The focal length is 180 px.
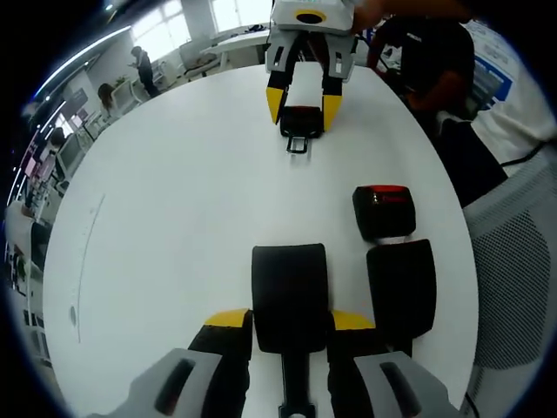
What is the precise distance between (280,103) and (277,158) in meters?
0.07

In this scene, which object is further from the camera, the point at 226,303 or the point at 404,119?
the point at 404,119

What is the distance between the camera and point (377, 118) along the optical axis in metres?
0.23

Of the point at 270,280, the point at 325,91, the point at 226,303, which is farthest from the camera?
the point at 325,91

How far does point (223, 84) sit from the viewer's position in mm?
328

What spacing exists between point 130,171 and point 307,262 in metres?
0.31

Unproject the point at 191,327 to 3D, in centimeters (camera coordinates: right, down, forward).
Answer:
(-8.0, 9.1, 12.3)

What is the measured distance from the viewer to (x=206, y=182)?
0.18 m

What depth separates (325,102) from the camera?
176 mm

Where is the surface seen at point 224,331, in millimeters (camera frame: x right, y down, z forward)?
(-30, 55, 77)

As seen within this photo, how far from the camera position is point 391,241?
0.14 metres

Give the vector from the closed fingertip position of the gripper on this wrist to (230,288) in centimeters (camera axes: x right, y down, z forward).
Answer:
(-4.8, -0.4, 2.2)

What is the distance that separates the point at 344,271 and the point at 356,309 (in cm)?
3.3

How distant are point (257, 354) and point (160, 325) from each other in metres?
0.10

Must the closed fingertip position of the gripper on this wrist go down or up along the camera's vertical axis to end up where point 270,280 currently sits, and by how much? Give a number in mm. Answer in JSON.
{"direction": "up", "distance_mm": 24}

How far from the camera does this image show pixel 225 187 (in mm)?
180

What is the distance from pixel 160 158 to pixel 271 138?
0.17 m

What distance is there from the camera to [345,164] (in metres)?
0.18

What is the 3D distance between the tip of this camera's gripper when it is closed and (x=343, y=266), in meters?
0.05

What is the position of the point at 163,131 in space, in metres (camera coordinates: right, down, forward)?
(-0.225, -0.164, 0.256)

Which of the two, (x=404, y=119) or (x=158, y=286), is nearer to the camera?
(x=158, y=286)

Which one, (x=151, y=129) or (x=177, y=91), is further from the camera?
(x=177, y=91)

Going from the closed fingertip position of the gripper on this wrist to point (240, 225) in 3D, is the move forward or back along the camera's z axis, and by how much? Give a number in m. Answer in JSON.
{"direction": "forward", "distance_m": 0.045}

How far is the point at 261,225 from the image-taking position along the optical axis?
0.16 meters

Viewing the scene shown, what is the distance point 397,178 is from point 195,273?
22.4 centimetres

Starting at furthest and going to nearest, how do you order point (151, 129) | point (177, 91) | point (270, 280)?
point (177, 91)
point (151, 129)
point (270, 280)

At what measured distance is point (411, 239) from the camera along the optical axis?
0.14m
